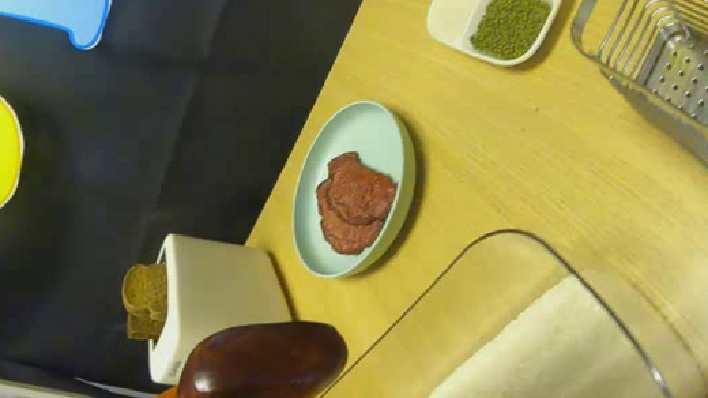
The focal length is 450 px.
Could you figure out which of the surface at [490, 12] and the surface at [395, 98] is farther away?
the surface at [395, 98]
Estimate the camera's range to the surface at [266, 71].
666mm
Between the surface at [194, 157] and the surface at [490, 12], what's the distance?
561mm
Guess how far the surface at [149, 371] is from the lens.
980mm
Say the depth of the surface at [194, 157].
720mm
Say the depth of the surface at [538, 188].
310mm
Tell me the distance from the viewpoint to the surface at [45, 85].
563mm
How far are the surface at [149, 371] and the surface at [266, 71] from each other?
906mm
